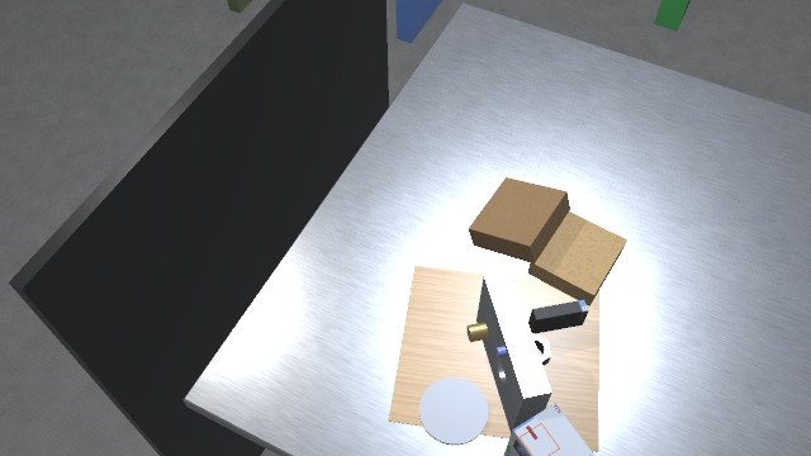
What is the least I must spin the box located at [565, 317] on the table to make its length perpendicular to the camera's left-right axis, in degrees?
79
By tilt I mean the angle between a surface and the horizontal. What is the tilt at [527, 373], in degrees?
0
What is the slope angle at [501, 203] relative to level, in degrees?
19
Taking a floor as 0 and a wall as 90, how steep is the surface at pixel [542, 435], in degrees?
0
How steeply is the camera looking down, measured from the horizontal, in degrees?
56
